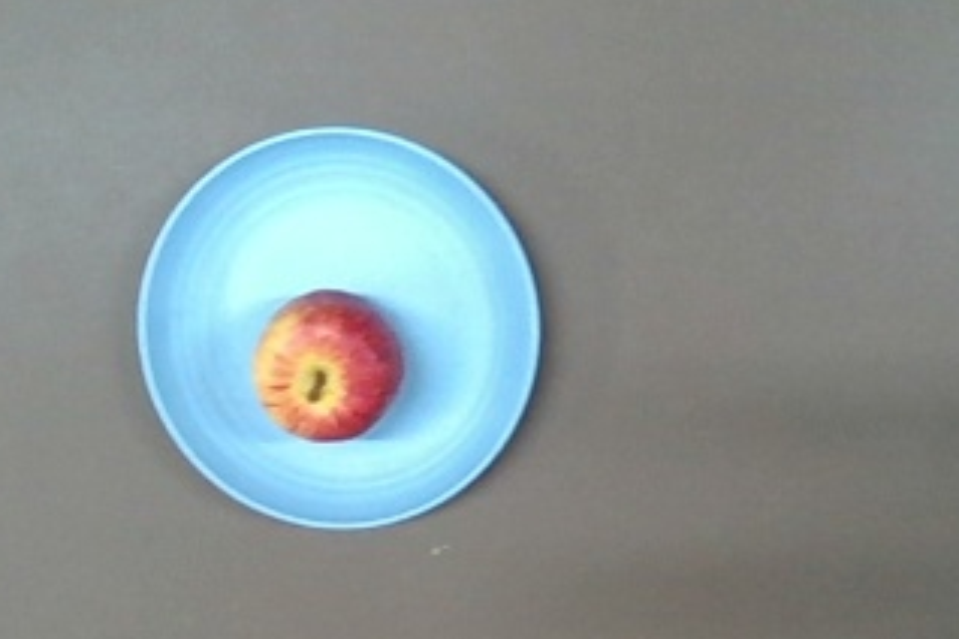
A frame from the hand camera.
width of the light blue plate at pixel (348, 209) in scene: 7.9 in.
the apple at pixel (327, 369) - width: 2.7 in.
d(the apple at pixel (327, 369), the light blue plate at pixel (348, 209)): 3.7 in.
